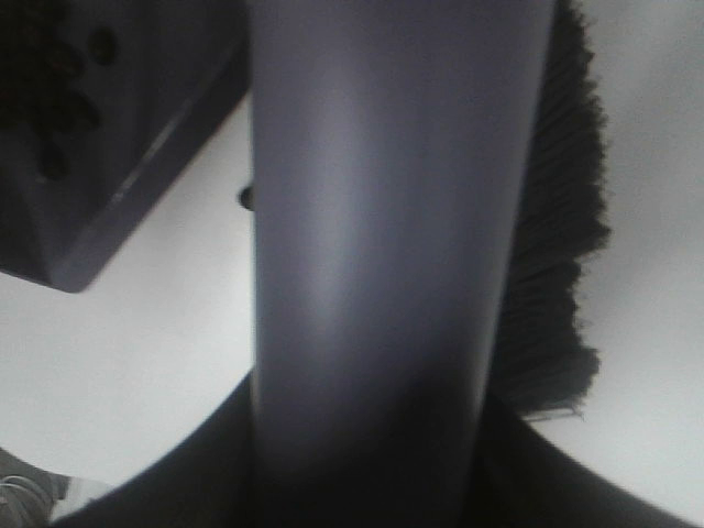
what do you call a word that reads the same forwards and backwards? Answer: it's called a palindrome, like 'level'.
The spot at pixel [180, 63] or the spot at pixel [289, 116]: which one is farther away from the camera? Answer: the spot at pixel [180, 63]
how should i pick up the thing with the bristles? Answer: hold it by its solid part rather than the bristles, so they don't get bent or splayed.
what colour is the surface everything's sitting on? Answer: it's a pale, whitish grey.
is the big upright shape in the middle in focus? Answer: no, it's very blurry
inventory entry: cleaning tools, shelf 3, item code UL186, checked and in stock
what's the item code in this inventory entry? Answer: the item code is UL186.
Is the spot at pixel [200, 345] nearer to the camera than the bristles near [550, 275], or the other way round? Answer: the bristles near [550, 275]
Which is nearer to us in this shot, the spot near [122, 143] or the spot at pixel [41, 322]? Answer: the spot near [122, 143]
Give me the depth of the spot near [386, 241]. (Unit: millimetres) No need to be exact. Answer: ~64 mm
